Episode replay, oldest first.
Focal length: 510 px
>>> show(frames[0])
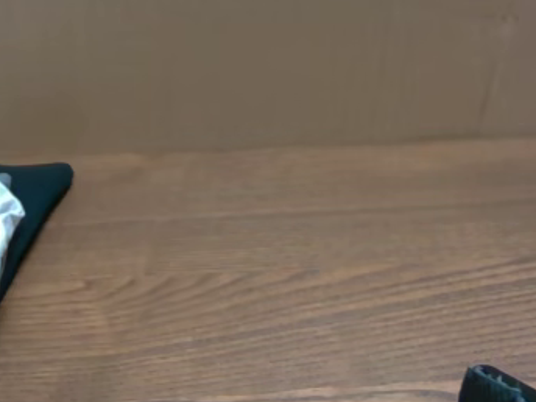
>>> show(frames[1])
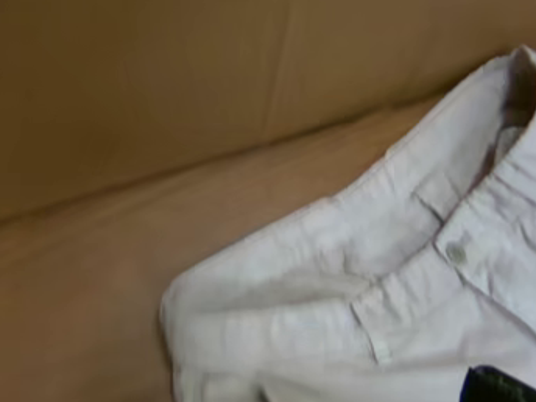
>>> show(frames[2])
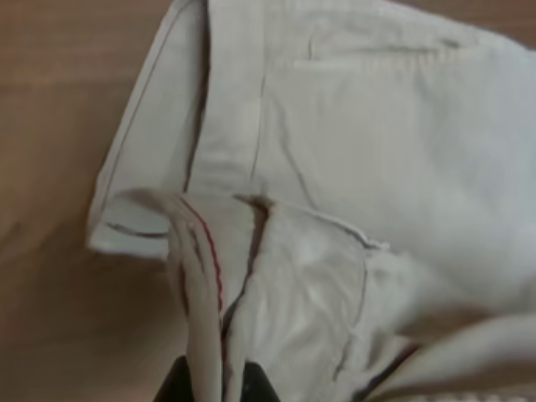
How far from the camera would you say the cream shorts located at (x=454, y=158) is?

About 360 mm

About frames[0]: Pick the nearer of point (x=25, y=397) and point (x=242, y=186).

Point (x=25, y=397)

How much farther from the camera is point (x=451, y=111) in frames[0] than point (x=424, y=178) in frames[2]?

300 mm

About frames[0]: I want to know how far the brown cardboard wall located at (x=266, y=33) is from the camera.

About 562 mm

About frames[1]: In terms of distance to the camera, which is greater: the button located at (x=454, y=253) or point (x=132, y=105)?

The button located at (x=454, y=253)

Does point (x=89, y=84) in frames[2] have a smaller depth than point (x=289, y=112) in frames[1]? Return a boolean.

True

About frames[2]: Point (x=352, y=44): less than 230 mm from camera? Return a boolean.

False

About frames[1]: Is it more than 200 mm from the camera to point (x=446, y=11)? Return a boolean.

True

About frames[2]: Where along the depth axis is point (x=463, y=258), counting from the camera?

About 360 mm

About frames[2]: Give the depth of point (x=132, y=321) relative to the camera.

About 335 mm

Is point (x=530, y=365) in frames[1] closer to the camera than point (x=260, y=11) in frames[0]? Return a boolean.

True

